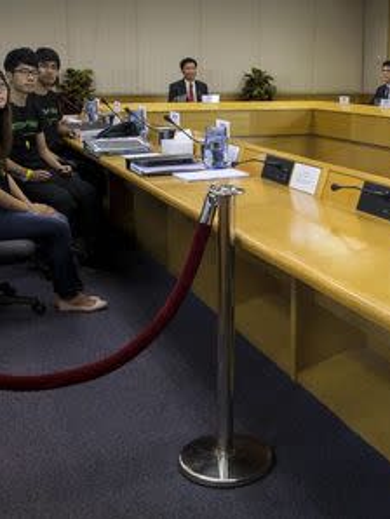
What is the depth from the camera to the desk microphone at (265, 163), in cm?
279.7
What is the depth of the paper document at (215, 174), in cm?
292.7
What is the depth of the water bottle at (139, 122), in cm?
421.5
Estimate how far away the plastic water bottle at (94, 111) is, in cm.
519.5
